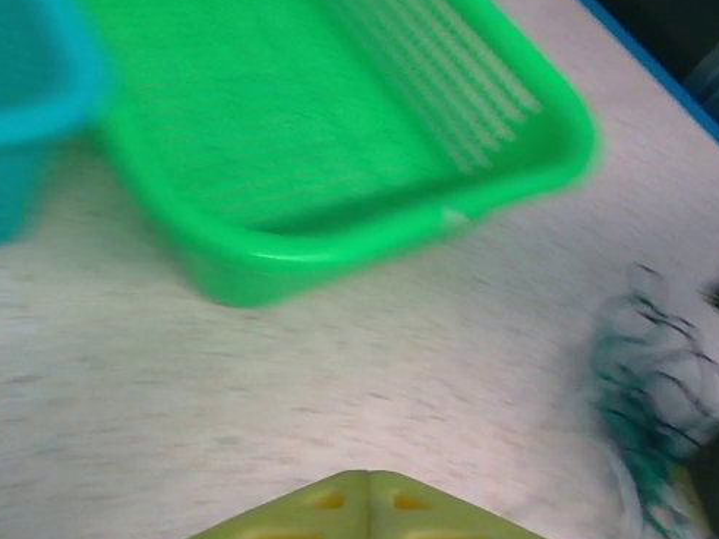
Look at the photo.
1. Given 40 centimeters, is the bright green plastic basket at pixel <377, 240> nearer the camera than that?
Yes.
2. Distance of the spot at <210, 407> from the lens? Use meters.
It's about 0.262 meters away.
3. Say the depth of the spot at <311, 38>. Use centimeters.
The camera is 45.1 centimeters from the spot at <311, 38>.
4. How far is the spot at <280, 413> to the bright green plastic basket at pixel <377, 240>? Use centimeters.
~10.3 centimeters
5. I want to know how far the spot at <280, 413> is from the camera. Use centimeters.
The depth is 27.1 centimeters.
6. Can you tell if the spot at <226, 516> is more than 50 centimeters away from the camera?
No.
